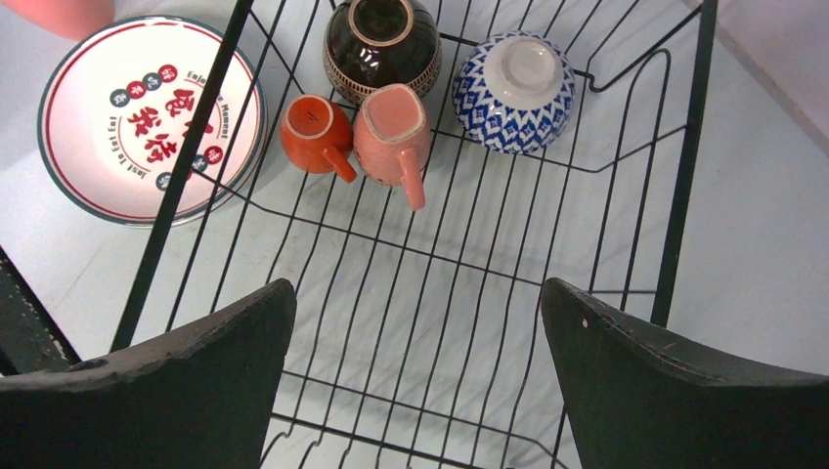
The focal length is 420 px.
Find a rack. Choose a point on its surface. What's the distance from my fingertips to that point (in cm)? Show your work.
Where the fingertips would meet: at (415, 285), depth ~ 14.9 cm
Rack: at (418, 386), depth ~ 38.0 cm
Ahead = object depth - fingertip depth = 38.0 - 14.9 = 23.1 cm
Right of the fingertips ~ 0.1 cm
Down from the fingertips ~ 11.9 cm
Total distance = sqrt(ahead**2 + right**2 + down**2) = sqrt(23.1**2 + 0.1**2 + 11.9**2) = 26.0 cm
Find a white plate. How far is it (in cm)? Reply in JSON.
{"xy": [128, 80], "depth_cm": 39.9}
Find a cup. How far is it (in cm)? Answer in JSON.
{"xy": [315, 131], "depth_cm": 33.5}
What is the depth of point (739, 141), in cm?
43.7
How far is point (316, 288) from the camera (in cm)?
39.2
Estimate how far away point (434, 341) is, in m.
0.386
